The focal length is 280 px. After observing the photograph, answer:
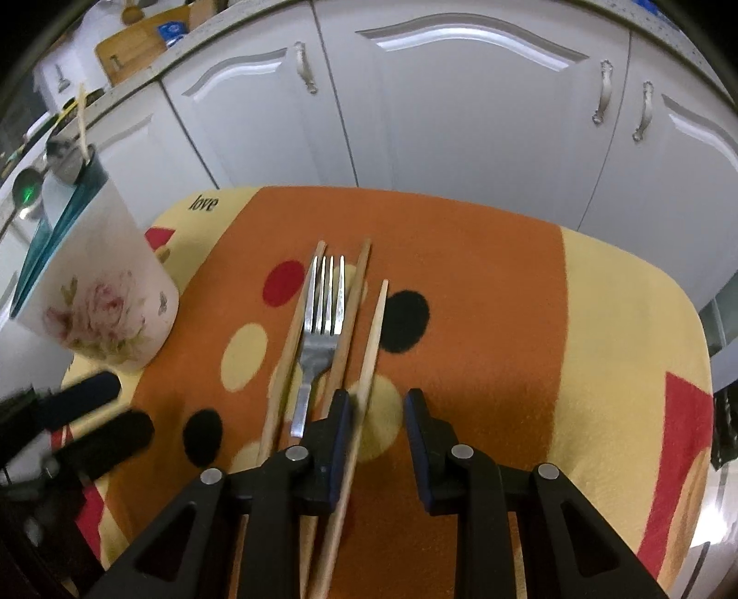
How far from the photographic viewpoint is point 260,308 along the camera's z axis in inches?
6.51

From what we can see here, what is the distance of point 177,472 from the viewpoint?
0.396 feet

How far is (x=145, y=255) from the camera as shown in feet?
0.470

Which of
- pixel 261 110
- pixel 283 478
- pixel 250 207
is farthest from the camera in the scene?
pixel 261 110

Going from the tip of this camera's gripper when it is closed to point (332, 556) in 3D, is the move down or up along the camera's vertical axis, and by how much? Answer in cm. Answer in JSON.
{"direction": "down", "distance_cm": 6.3}

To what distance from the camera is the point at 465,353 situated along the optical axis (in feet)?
0.435

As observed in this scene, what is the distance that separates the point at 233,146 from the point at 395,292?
642mm

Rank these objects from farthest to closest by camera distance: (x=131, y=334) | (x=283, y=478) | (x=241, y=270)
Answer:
(x=241, y=270) > (x=131, y=334) > (x=283, y=478)

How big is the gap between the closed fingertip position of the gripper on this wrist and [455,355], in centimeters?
4.5

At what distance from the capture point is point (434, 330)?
141 millimetres

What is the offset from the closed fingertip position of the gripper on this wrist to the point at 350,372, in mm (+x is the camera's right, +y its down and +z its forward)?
(-11, -15, 8)

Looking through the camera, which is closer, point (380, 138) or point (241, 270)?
point (241, 270)

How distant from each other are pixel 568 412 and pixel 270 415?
0.477ft

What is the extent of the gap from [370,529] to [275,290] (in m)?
0.144

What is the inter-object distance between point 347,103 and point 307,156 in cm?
16.3

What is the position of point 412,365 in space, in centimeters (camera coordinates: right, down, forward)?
(2.0, 1.8, 13.4)

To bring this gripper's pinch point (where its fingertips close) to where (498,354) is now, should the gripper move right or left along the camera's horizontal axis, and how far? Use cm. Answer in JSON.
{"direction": "right", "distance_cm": 6.1}

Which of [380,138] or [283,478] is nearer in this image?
[283,478]

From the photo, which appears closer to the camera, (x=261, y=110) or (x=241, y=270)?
(x=241, y=270)

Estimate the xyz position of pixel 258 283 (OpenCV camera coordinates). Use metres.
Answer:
(-0.075, -0.029, 0.176)

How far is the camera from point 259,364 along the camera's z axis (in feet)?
0.483

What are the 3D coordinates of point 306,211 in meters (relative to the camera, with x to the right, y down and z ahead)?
(-0.050, -0.090, 0.205)

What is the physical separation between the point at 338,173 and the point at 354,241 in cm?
43.2

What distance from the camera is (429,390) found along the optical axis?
0.127 meters

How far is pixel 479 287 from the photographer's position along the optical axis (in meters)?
0.149

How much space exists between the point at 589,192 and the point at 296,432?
520mm

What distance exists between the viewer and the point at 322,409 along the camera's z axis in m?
0.127
